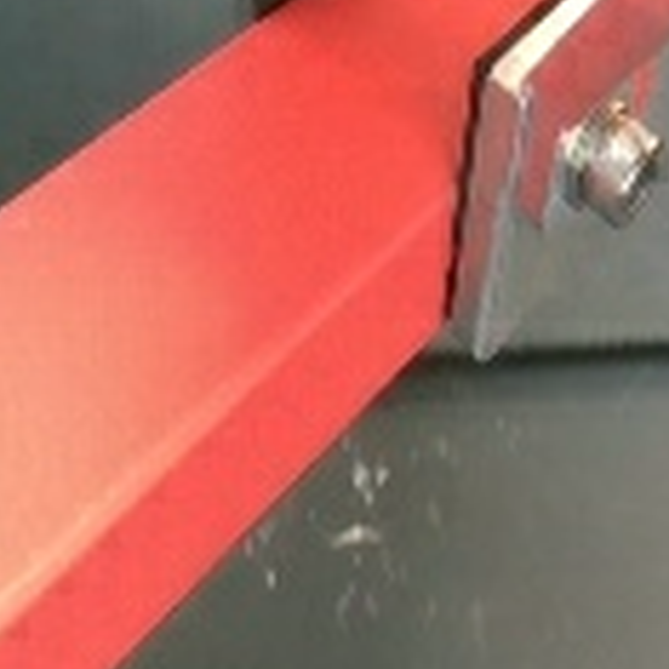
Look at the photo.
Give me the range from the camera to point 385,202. About 13.1 cm
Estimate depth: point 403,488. About 25.2 cm
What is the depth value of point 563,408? About 26.8 cm
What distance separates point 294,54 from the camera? About 14.6 cm
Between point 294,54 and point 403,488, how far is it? About 12.7 cm
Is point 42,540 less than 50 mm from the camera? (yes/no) No
